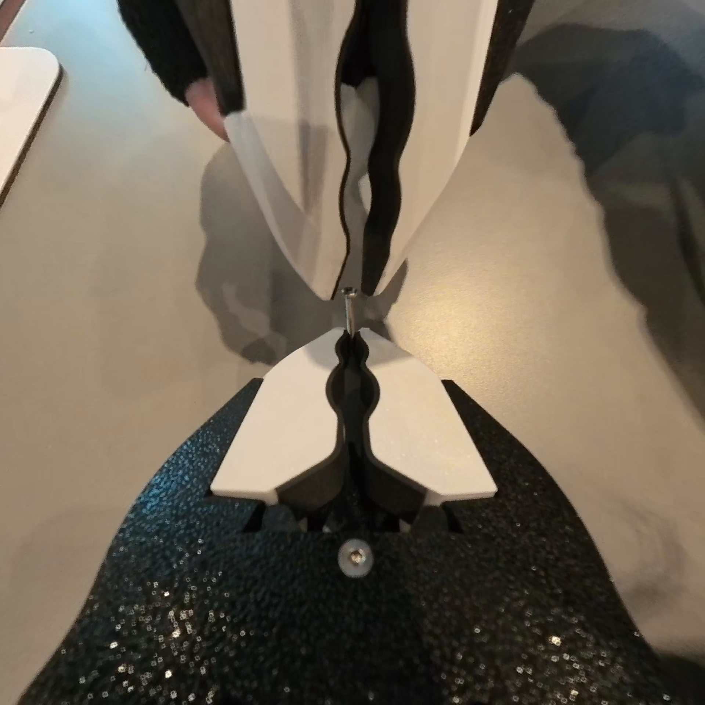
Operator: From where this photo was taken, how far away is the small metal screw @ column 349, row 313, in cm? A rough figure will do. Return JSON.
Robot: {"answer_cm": 15}
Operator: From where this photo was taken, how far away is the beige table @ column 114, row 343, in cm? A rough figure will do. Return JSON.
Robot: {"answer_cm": 15}
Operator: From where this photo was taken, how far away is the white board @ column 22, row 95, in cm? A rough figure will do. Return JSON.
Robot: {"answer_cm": 20}
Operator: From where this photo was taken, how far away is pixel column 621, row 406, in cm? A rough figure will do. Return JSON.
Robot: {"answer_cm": 13}
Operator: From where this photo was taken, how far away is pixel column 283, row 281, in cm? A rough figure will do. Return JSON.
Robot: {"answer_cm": 16}
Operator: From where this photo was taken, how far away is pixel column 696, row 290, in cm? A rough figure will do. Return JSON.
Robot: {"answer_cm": 14}
